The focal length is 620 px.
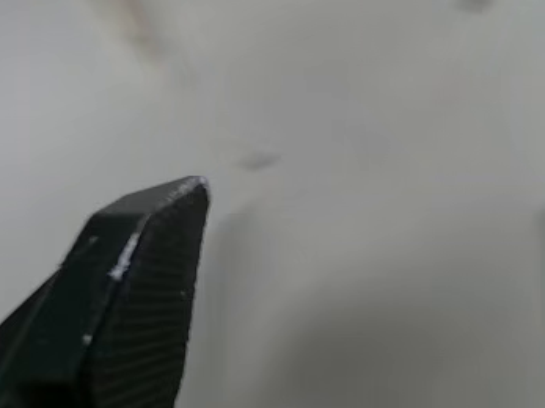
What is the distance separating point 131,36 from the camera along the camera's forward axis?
0.475ft

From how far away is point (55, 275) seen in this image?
70mm

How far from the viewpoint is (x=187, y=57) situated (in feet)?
0.46

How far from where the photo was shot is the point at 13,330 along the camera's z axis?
0.07 m

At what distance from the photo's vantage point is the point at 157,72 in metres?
0.14

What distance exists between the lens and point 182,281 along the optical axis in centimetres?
9.1

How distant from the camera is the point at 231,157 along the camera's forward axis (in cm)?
13.0

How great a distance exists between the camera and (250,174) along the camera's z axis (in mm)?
127
